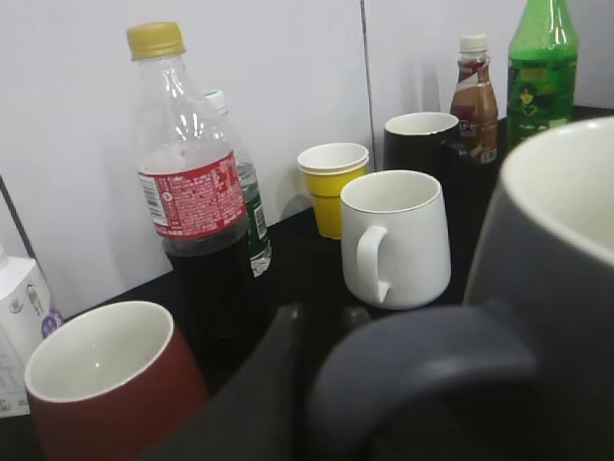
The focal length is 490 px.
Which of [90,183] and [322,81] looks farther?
[322,81]

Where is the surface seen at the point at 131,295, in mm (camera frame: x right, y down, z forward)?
(-156, 58, 443)

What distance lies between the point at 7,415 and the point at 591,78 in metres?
0.814

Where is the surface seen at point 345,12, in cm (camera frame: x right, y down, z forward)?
(4.0, -22.7, 50.4)

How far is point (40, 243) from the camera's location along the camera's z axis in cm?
39.8

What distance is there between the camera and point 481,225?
462 mm

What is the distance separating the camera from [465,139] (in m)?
0.565

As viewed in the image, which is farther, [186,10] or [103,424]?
[186,10]

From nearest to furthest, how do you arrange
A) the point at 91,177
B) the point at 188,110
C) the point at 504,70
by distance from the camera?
1. the point at 188,110
2. the point at 91,177
3. the point at 504,70

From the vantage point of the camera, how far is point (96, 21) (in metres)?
0.368

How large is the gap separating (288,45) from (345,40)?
76 mm

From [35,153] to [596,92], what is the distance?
74.5 cm

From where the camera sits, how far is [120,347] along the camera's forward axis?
29.3 centimetres

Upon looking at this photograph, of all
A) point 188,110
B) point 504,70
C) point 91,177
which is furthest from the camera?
point 504,70

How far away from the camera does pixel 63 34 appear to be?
0.358 meters

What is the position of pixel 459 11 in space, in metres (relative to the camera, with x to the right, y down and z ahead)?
(0.192, -0.276, 0.610)

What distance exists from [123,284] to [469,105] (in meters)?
0.412

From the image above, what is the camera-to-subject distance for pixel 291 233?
1.653ft

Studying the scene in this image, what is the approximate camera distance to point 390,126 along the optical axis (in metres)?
0.521

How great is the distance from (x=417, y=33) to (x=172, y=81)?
383 millimetres

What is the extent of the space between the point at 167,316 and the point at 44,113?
0.202 meters

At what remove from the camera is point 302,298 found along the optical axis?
0.401 metres

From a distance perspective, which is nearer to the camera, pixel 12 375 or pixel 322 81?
pixel 12 375
